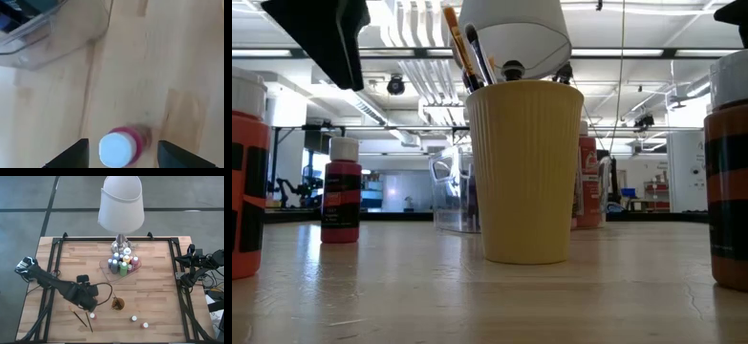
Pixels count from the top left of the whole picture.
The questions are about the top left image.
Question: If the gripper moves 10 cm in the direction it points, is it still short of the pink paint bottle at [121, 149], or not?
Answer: no

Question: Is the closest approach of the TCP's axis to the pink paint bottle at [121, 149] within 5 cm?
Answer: yes

